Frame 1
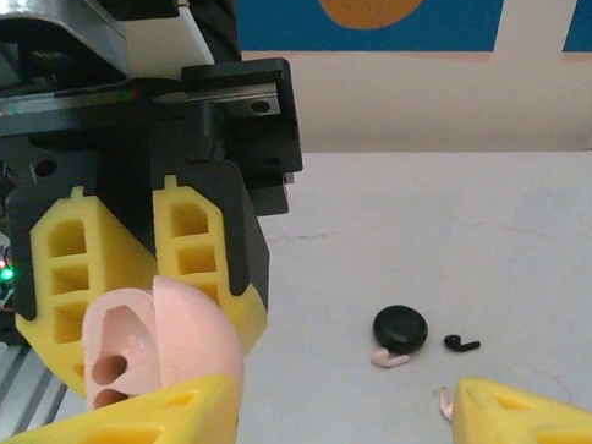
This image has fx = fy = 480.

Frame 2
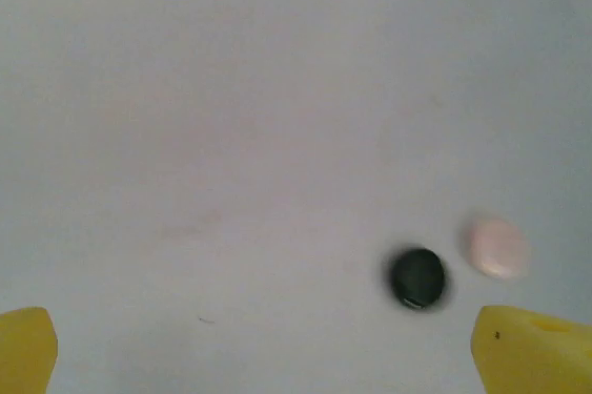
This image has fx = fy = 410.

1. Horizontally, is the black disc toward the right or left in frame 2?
right
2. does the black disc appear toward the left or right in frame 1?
right
